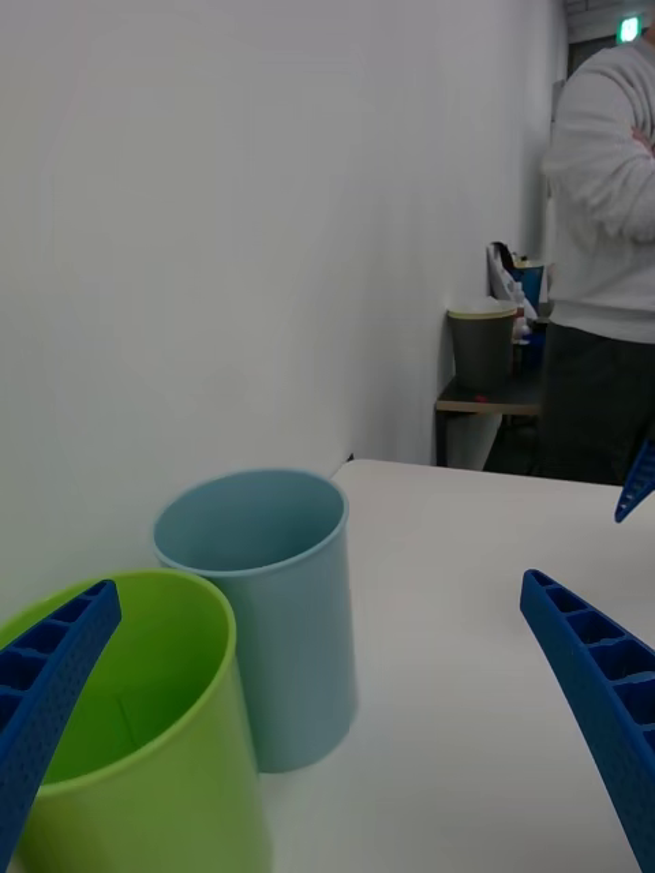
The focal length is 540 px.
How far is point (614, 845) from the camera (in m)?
0.392
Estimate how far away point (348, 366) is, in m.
1.000
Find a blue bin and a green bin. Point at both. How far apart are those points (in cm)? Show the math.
Blue bin: pixel (296, 619), depth: about 40.6 cm
Green bin: pixel (160, 750), depth: about 26.0 cm
Difference in the image plane: about 6.1 cm
Depth difference = 40.6 - 26.0 = 14.6 cm
Straight-line distance = sqrt(difference in the image plane^2 + depth difference^2) = sqrt(6.1^2 + 14.6^2) = 15.8 cm
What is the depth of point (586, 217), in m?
0.986
